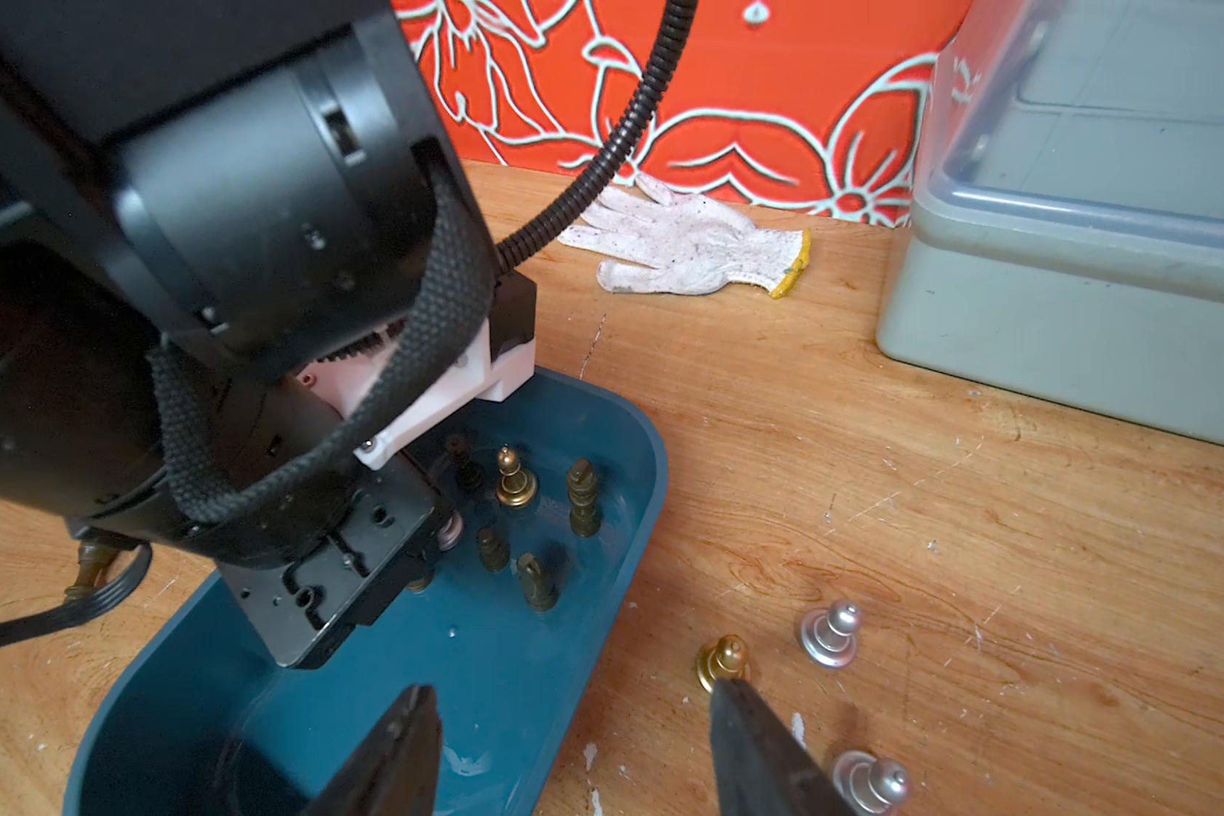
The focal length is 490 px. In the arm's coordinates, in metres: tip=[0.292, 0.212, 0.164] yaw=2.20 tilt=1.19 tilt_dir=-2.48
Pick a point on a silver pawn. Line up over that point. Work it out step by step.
Silver pawn: at (830, 626)
Spot straight below the gripper: (606, 807)
Offset right in the image ≈ 0.101 m
Offset up in the image ≈ 0.056 m
Image right, in the arm's axes = (cos(yaw), sin(yaw)) = (cos(2.20), sin(2.20)) = (-0.589, 0.808)
Image up, in the arm's axes = (-sin(yaw), cos(yaw)) = (-0.808, -0.589)
Move = offset right · image right + offset up · image up = 0.101 · (-0.589, 0.808) + 0.056 · (-0.808, -0.589) = (-0.105, 0.049) m
New position = tip + move = (0.292, 0.212) + (-0.105, 0.049) = (0.187, 0.261) m
Distance to move = √((-0.105)² + 0.049²) = 0.116 m
Lined up before moving (within 0.02 m)? 0.116 ≥ 0.02, so no
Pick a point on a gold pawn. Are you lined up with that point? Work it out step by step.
Gold pawn: at (723, 659)
Spot straight below the gripper: (606, 807)
Offset right in the image ≈ 0.052 m
Offset up in the image ≈ 0.043 m
Image right, in the arm's axes = (cos(yaw), sin(yaw)) = (cos(2.20), sin(2.20)) = (-0.589, 0.808)
Image up, in the arm's axes = (-sin(yaw), cos(yaw)) = (-0.808, -0.589)
Move = offset right · image right + offset up · image up = 0.052 · (-0.589, 0.808) + 0.043 · (-0.808, -0.589) = (-0.065, 0.017) m
New position = tip + move = (0.292, 0.212) + (-0.065, 0.017) = (0.227, 0.229) m
Distance to move = √((-0.065)² + 0.017²) = 0.067 m
Lined up (within 0.02 m)? 0.067 ≥ 0.02, so no
